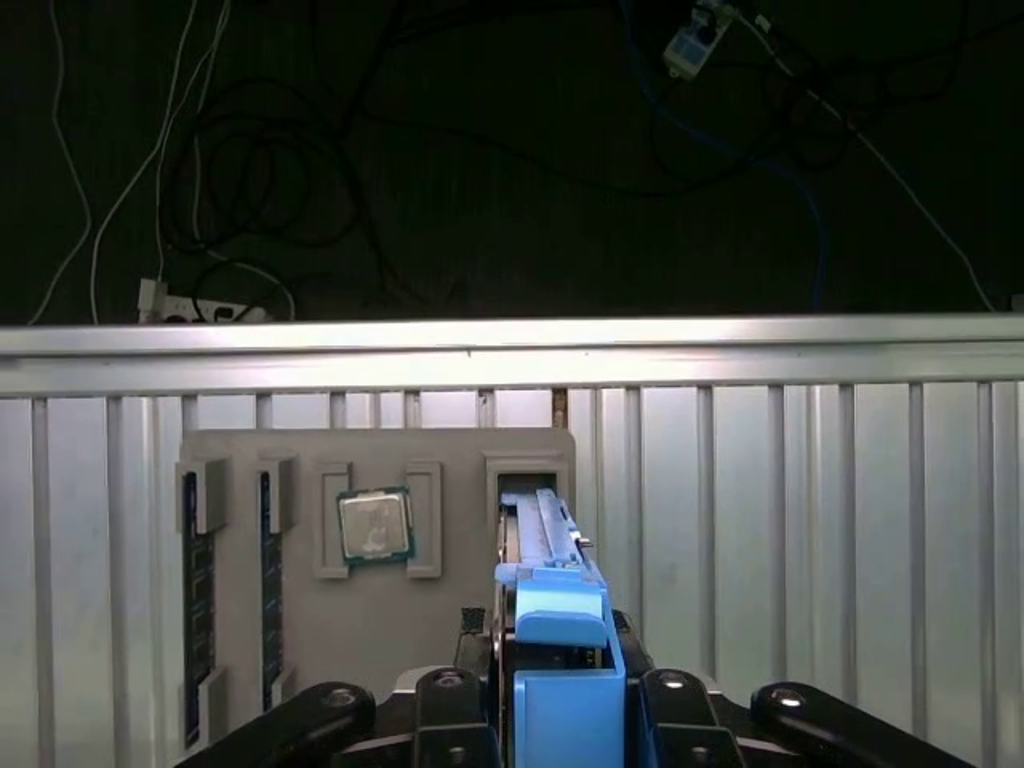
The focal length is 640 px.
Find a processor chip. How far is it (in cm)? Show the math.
Pixel: (375, 519)
Edges: (372, 489), (378, 561)
Apparent span = √((378 − 372)² + (561 − 489)²) = 72 px
Physical span ≈ 3.7 cm
Distance = focal length × physical span ÷ apparent span = 640 × 3.7 ÷ 72 = 32.9 cm
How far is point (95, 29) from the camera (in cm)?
116.4
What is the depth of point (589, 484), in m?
0.35
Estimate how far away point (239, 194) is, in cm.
116.8
